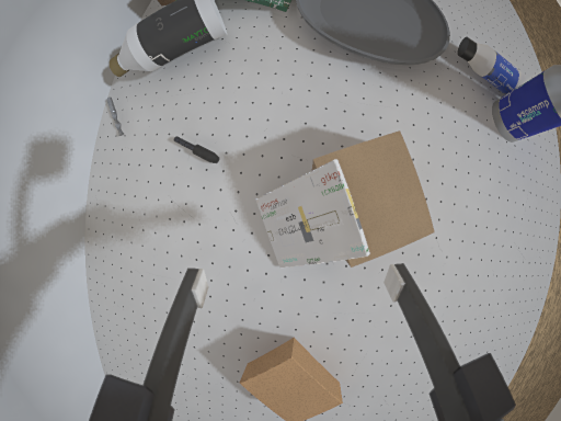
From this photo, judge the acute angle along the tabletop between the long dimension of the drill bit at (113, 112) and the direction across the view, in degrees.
55
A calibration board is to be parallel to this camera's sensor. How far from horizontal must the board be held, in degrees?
7
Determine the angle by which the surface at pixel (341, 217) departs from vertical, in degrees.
50
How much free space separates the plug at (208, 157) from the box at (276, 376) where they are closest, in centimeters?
18.9
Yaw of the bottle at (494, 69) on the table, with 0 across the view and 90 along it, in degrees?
21
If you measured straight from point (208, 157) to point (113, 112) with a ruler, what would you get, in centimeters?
17.3
